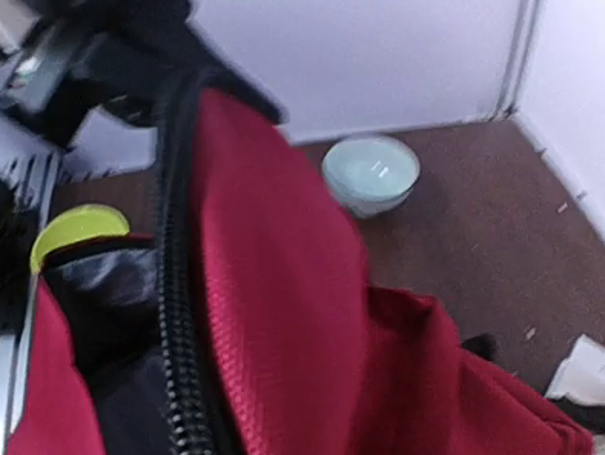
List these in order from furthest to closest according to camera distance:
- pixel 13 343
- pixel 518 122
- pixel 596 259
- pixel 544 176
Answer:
pixel 518 122 → pixel 544 176 → pixel 596 259 → pixel 13 343

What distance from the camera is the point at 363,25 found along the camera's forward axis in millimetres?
680

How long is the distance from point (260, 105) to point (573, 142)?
0.641m

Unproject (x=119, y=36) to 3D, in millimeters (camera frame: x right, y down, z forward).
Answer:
(-67, -71, 176)

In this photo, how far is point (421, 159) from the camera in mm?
703

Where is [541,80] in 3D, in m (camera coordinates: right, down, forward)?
(0.371, -0.223, 0.727)

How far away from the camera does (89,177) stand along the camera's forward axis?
72.1 centimetres

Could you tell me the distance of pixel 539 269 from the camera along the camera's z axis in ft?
1.871

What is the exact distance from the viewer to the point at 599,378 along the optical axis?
0.426 metres

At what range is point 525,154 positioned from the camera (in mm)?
714

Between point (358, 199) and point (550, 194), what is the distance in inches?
11.39

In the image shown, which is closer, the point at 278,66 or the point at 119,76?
the point at 119,76

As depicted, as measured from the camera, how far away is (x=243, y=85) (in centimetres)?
19.2

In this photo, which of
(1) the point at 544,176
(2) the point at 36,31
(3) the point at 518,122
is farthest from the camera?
(3) the point at 518,122

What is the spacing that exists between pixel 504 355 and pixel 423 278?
0.125m

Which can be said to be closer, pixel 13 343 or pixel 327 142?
pixel 13 343

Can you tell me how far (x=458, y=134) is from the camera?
29.32 inches

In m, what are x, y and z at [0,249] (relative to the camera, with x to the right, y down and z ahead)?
(-0.338, 0.026, 0.517)

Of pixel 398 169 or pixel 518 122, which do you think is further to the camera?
pixel 518 122

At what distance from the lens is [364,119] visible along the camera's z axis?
2.609 ft

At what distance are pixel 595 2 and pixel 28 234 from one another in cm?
79.3

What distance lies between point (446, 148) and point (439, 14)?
194 mm

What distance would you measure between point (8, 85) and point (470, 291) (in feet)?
1.635
